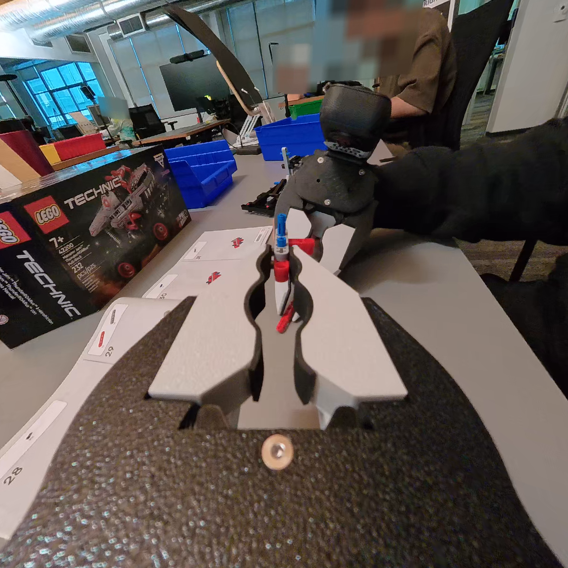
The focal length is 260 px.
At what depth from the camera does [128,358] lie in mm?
73

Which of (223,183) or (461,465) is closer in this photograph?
(461,465)

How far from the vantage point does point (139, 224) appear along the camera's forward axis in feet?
1.222

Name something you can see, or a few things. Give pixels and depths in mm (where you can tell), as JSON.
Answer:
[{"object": "lego box", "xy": [72, 234], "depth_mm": 280}, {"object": "blue pin", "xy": [281, 226], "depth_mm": 139}, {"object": "grey table", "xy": [437, 334], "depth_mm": 212}, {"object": "seated person", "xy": [421, 68]}]

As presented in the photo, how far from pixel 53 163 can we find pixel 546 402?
2291 millimetres

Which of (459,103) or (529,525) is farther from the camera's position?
(459,103)

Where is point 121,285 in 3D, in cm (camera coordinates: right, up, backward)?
(-22.1, -0.1, -34.3)

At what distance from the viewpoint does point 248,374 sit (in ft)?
0.231

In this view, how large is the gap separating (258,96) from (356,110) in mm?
1346

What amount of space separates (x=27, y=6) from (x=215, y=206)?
742.3 centimetres

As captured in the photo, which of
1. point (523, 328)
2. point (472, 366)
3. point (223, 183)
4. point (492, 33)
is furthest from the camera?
point (492, 33)

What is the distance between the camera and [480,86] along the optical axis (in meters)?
4.400

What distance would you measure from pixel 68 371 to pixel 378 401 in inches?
11.53

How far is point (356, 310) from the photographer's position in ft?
0.299

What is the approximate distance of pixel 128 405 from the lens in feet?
0.203

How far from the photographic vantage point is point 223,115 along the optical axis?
4022mm

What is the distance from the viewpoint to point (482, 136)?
3275mm

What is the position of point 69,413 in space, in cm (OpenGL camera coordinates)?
(-17.2, -10.2, -20.5)
